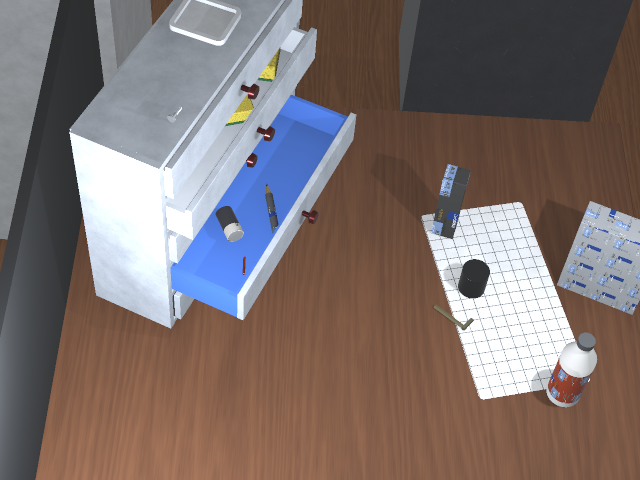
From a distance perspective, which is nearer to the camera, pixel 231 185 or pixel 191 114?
pixel 191 114

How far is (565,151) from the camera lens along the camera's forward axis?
2.579m

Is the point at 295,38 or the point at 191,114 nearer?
the point at 191,114

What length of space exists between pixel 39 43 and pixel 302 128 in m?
0.776

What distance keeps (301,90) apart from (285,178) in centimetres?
157.3

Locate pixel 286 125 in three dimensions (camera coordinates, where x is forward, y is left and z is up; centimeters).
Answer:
(243.4, 6.7, 22.9)

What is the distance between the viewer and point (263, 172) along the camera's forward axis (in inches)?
92.91

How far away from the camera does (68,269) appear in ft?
7.491

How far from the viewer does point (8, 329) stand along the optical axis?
1.799 m

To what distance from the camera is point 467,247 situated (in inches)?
95.10

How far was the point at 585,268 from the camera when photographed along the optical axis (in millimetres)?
2300

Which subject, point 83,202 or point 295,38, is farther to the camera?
point 295,38

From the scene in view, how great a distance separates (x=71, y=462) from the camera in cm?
209.6

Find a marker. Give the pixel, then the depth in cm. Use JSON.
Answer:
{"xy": [271, 209], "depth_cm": 229.0}

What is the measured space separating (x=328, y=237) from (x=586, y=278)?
0.506m

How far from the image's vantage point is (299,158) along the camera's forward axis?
2.386m

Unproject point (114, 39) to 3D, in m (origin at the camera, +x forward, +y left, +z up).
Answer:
(2.826, 0.477, 0.466)

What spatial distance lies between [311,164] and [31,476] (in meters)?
0.793

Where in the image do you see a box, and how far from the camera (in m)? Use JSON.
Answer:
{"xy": [450, 201], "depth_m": 2.335}
